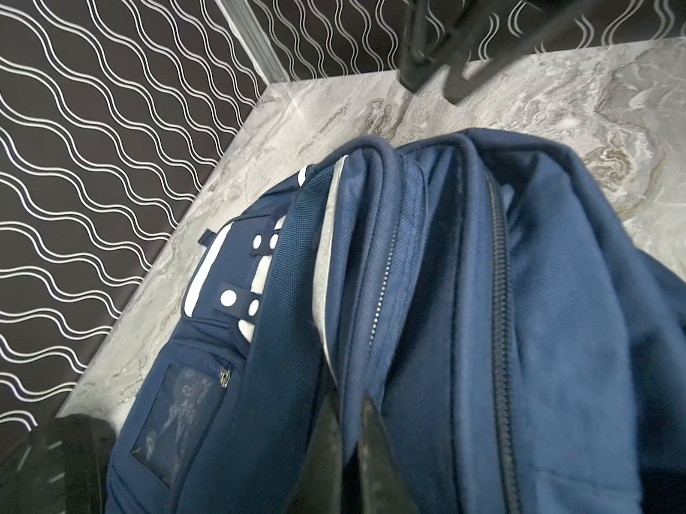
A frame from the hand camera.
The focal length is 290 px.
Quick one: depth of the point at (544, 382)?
8.5cm
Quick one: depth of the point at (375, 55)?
53.6cm
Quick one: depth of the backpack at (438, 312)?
9.9cm
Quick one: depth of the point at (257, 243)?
32.8cm
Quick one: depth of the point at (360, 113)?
46.7cm
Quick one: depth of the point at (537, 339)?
8.9cm
